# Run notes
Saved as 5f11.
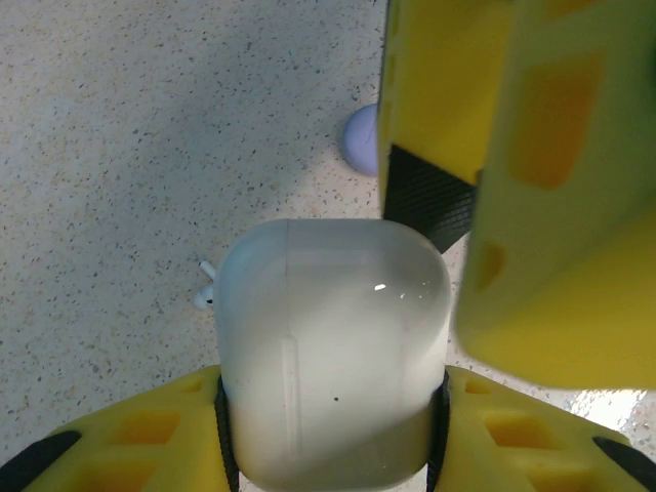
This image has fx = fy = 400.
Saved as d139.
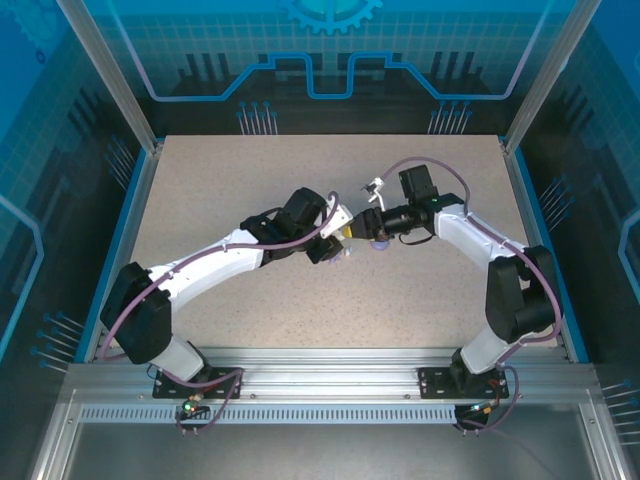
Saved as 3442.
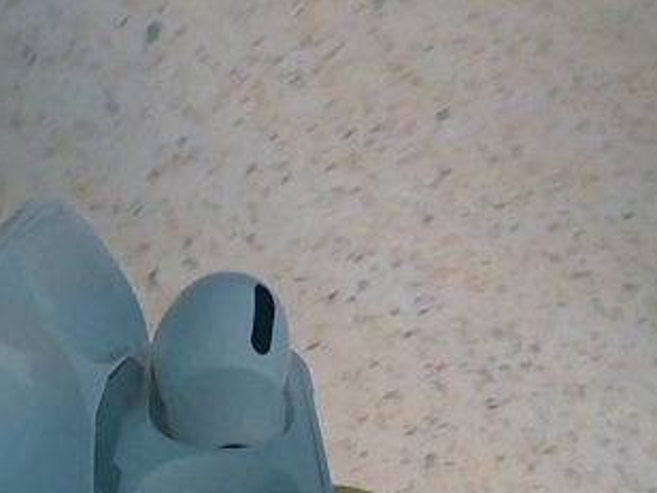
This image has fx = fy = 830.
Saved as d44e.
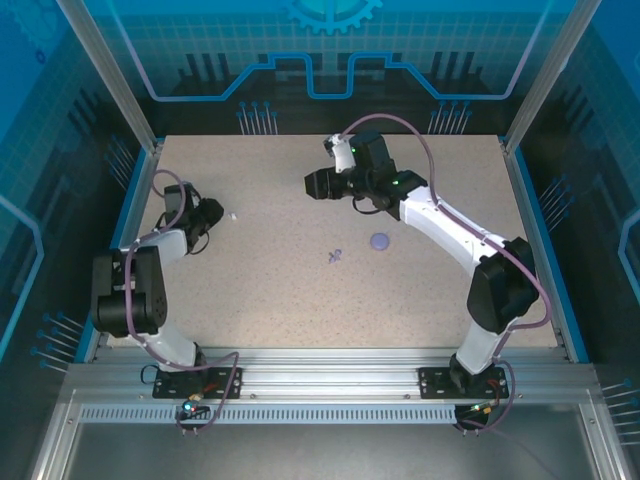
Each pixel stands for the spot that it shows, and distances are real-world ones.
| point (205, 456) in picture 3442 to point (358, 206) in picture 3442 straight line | 149 millimeters |
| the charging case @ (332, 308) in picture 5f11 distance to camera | 66 millimeters |
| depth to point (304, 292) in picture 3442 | 202 millimeters |
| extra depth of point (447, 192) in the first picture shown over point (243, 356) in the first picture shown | 21 millimeters |
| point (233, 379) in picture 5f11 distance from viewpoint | 71 millimeters |
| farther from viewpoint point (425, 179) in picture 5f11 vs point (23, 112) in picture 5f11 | point (23, 112) in picture 5f11 |
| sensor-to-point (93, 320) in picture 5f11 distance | 264 millimeters |
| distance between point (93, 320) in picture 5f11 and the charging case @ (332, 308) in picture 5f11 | 256 millimeters |
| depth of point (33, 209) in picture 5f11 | 292 millimeters |
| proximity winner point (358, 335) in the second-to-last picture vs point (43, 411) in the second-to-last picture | point (43, 411) in the second-to-last picture |
